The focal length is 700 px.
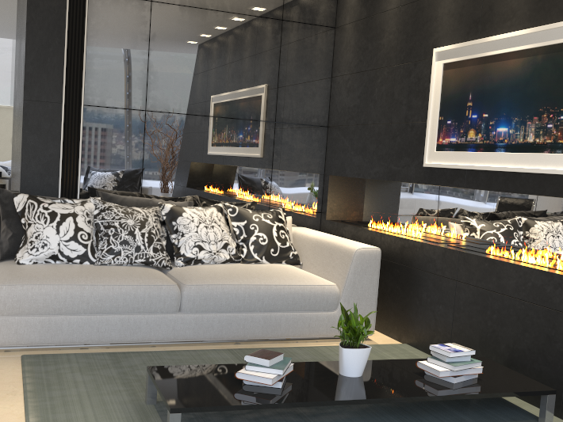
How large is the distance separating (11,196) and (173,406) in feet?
8.82

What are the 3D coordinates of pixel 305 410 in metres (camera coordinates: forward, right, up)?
(3.53, 0.12, -1.01)

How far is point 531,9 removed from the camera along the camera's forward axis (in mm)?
4038

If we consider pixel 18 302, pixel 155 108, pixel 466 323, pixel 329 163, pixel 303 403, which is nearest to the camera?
pixel 303 403

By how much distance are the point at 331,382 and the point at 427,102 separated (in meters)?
2.32

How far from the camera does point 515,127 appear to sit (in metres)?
4.11

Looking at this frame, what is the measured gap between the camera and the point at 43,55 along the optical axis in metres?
5.38

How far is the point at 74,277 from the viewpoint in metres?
4.36

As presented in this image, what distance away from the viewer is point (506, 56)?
4.20m

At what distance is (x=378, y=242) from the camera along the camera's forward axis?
547 centimetres

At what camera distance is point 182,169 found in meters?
5.88

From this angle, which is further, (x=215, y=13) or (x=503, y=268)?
(x=215, y=13)

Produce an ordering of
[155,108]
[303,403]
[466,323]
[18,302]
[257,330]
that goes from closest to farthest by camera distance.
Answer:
[303,403], [18,302], [466,323], [257,330], [155,108]

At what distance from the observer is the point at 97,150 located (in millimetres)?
5601

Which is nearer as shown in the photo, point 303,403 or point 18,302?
point 303,403

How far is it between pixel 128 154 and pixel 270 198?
1304 millimetres

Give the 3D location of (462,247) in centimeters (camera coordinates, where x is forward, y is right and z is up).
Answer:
(472, 120, -24)

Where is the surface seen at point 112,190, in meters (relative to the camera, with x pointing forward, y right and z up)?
(5.67, -1.38, 0.17)

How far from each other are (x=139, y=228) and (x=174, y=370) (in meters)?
1.73

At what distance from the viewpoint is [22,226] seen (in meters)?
4.85

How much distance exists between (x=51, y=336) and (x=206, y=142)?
2.31 meters

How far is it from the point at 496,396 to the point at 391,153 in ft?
7.61

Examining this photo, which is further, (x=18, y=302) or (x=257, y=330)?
(x=257, y=330)
